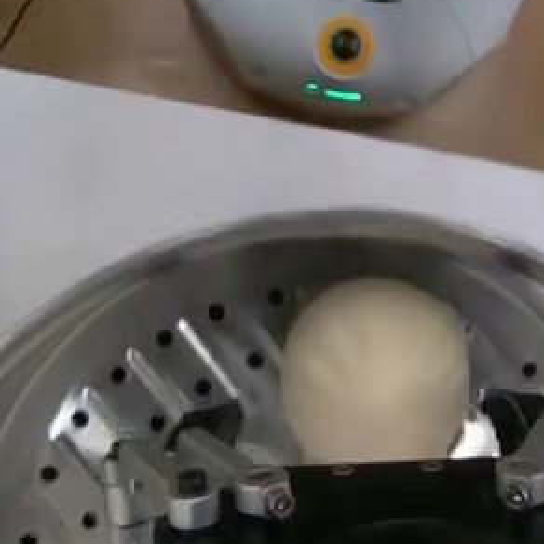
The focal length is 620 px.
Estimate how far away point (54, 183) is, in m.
0.375
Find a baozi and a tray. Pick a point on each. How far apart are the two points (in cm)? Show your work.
Baozi: pixel (375, 360), depth ≈ 21.1 cm
Tray: pixel (68, 453), depth ≈ 24.3 cm
Difference across the image ≈ 12.7 cm
Depth difference = 24.3 − 21.1 = 3.2 cm
Total distance = √(difference across the image² + depth difference²) = √(12.7² + 3.2²) = 13.1 cm
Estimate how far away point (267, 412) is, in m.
0.255
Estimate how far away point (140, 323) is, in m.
0.239
